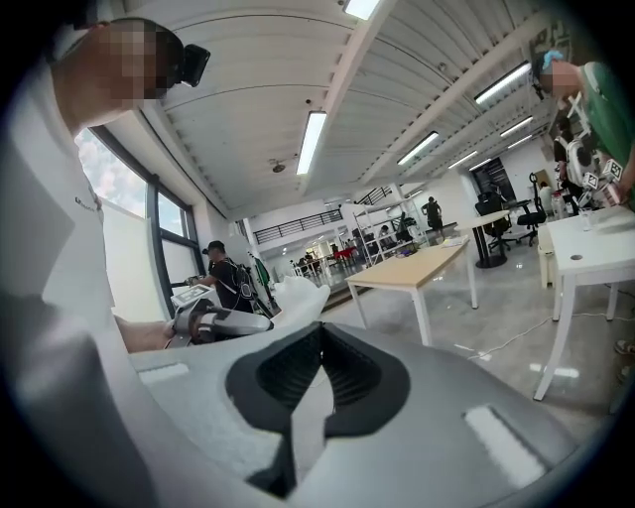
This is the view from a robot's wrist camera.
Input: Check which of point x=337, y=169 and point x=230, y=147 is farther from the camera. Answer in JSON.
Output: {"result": "point x=337, y=169"}
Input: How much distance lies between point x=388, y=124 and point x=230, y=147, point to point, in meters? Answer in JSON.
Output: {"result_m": 2.31}
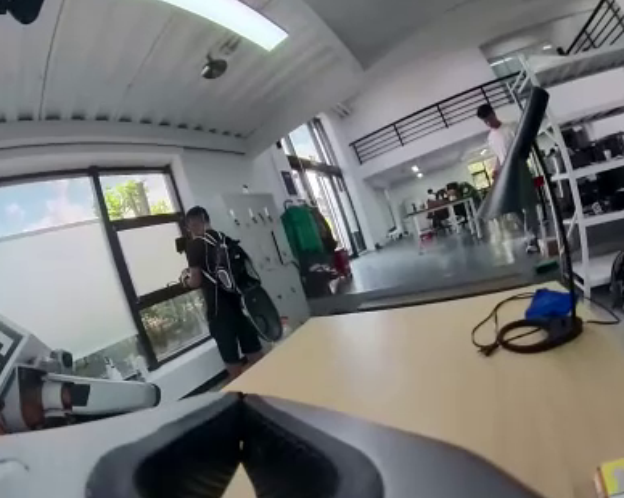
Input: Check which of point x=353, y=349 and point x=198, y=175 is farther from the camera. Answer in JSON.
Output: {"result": "point x=198, y=175"}
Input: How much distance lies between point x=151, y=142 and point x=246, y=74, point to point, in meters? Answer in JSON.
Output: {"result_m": 1.07}
